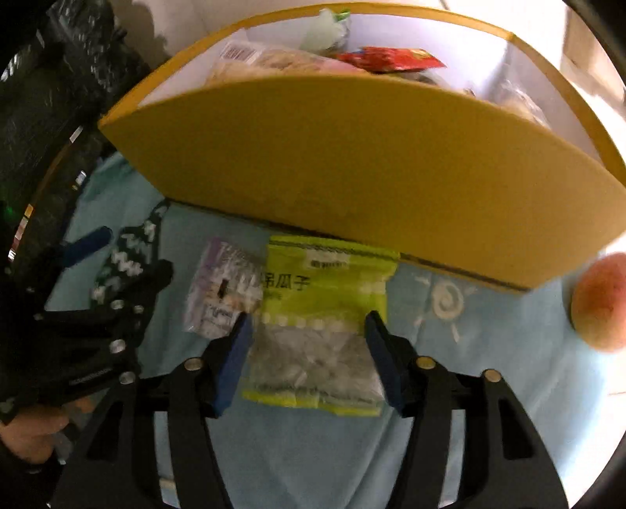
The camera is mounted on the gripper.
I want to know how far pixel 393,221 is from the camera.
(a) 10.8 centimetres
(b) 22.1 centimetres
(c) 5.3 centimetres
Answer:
(a) 10.8 centimetres
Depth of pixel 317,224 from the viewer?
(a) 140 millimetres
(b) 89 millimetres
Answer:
(a) 140 millimetres
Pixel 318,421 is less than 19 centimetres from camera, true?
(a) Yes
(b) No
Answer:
(a) Yes
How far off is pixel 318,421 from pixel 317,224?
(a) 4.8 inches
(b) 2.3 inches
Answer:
(a) 4.8 inches
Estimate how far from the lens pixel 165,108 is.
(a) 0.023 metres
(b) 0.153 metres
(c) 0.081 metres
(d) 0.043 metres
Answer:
(c) 0.081 metres
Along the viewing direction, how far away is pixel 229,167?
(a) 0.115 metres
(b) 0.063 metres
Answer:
(a) 0.115 metres
